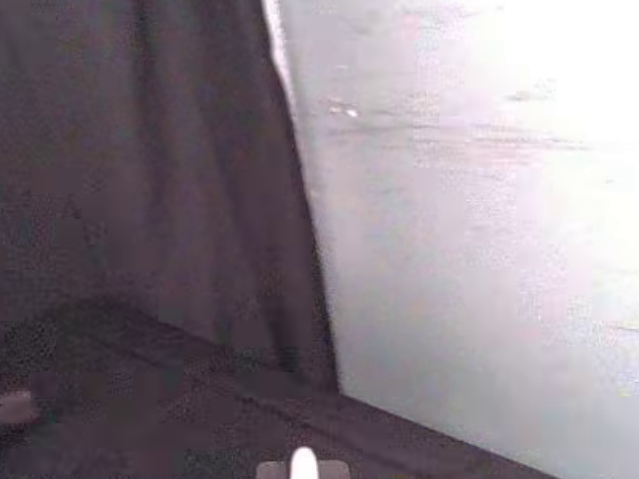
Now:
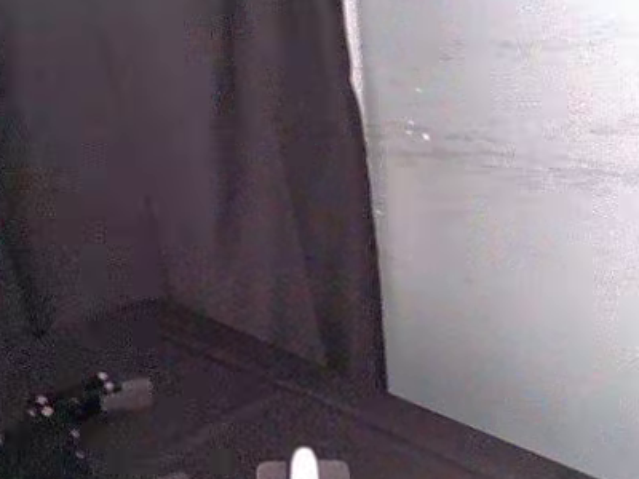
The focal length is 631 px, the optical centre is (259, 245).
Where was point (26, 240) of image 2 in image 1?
out of view
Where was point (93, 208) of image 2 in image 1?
[13, 208]
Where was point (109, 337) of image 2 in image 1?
[38, 340]
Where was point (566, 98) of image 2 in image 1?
[482, 66]
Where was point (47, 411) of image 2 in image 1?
out of view
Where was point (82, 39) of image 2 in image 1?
out of view
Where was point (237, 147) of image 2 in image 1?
[161, 135]
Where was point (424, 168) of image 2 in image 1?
[353, 145]
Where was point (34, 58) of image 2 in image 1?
out of view
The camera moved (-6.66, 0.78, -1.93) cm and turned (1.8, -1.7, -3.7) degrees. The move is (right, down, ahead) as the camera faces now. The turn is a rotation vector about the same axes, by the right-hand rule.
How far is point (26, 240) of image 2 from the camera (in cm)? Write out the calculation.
Same point in image 1: out of view, so can't triangulate
Depth ~ 78.3 cm
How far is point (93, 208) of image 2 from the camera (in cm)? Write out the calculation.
Same point in image 1: (13, 208)
Lens distortion: small
With the camera's turn undone = (13, 208) rotated by (-1.8, 1.7, 3.7) degrees = (37, 213)
Disparity in x = 37 - 93 = -56 px
Pixels from centre = 37 - 259 = -222 px
Depth = (focal length * move right - pixels from centre * move ahead) / disparity = (631 * (-6.66) - (-222) * (-1.93)) / (-56) = (-4202.46 - 428.46) / (-56) = -4630.92 / (-56) = 82.7 cm
